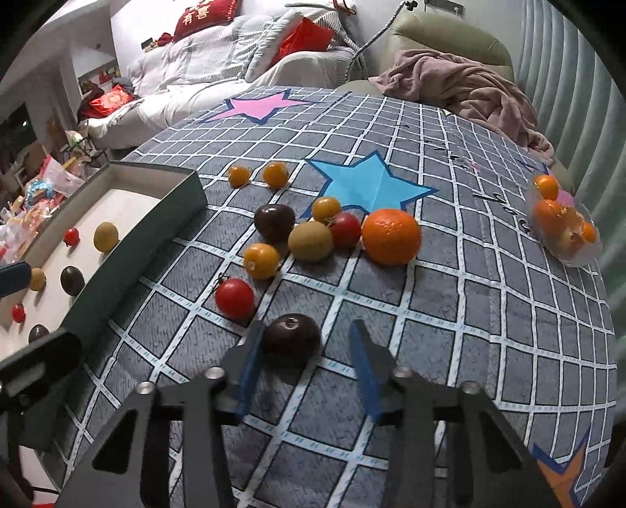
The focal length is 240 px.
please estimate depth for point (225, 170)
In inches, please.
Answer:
9.1 in
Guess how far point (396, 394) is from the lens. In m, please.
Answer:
0.068 m
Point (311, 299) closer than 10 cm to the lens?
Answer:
no
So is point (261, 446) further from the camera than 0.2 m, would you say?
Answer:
no
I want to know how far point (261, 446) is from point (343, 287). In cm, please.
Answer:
10.1 cm
